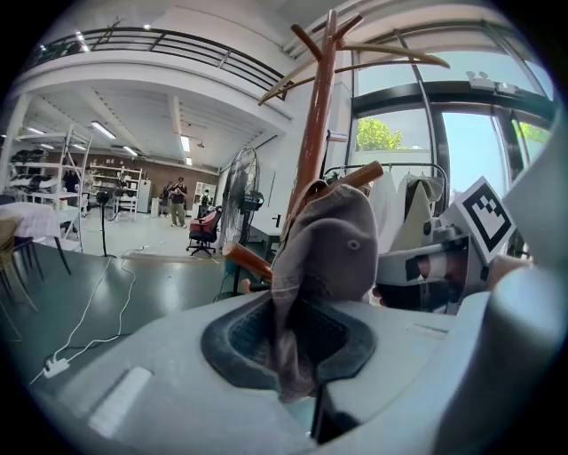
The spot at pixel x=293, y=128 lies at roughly 1.874 meters from the camera.
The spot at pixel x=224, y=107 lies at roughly 1.460 meters from the camera.
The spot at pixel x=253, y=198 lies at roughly 0.983 meters from the camera.
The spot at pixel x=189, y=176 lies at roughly 4.322 meters from the camera.
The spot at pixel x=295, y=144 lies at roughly 1.786 meters from the camera.
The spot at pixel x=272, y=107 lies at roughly 1.732 meters from the camera.
